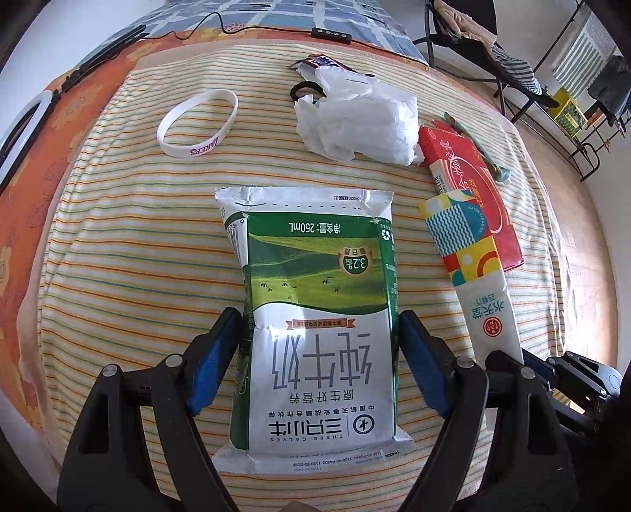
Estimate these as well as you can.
Query: Is the surface at (172, 169) or is the surface at (256, 377) the farther one from the camera?
Result: surface at (172, 169)
Query: What is the Euclidean distance between the surface at (256, 377) and the surface at (172, 169) (m)? Roughly is fine. Just the number.
Result: 0.15
Query: Could you estimate how far the surface at (285, 225) is from the camera (m)? Roughly is fine. Just the number.
Result: 0.11
Query: I want to know how far the surface at (305, 253) is from the camera. Measure in m. Roughly is fine. Just the number.
Result: 0.10
